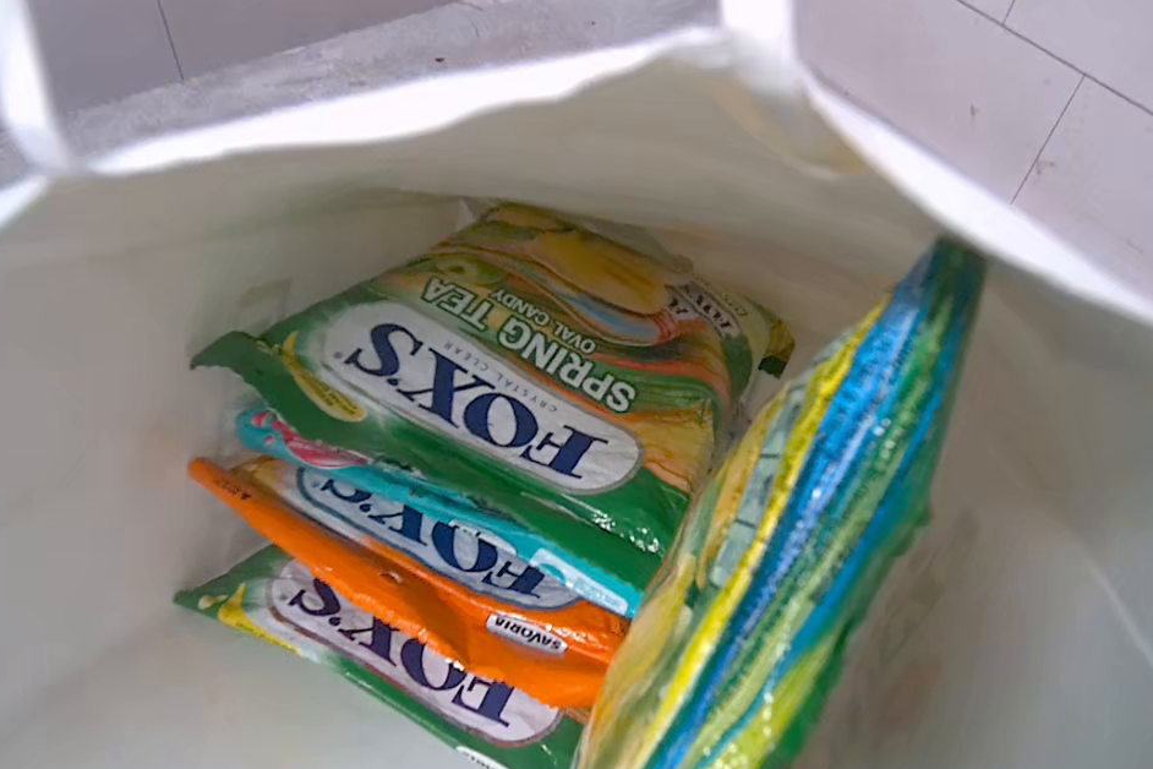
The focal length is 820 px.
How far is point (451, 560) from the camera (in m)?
0.226
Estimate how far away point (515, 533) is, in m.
0.218
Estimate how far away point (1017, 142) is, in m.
0.537
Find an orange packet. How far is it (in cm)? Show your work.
Position in the image: (426, 574)
Edge pixels: (374, 615), (428, 518)
Size in pixels = √((428 − 374)² + (615 − 518)²) = 111 px
True size ≈ 3.1 cm
Depth = focal length × true size / size in pixels = 820 × 3.1 / 111 = 22.9 cm
